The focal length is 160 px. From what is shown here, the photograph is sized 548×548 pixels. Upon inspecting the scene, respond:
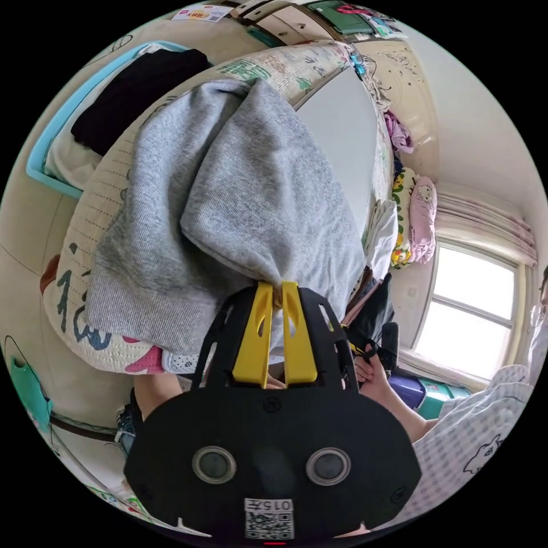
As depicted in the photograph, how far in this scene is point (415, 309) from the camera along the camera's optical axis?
115.5 centimetres

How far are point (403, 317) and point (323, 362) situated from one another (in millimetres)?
1726

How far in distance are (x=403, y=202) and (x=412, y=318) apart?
1061mm

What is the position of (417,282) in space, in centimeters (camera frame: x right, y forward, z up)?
(140.1, 118.4, -7.1)

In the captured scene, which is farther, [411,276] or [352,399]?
[411,276]

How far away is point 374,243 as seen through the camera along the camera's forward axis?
1.705ft

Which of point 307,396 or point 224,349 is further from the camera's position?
point 224,349

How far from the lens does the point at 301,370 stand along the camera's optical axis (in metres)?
0.062

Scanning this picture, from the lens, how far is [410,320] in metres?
1.160

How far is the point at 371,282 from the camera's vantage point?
1.628 ft

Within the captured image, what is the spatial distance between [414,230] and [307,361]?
1.373 metres

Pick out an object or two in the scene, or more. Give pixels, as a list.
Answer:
- table (337,119)
- curtained window (475,308)
- printed quilted cover (85,228)
- gray long sleeve (228,188)

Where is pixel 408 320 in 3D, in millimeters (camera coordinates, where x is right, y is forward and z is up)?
(1300, 1169, -440)

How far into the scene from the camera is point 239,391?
49 mm

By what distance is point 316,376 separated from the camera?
59 millimetres

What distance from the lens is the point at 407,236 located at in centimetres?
92.5

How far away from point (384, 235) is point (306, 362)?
0.662m

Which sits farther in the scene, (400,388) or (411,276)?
(411,276)
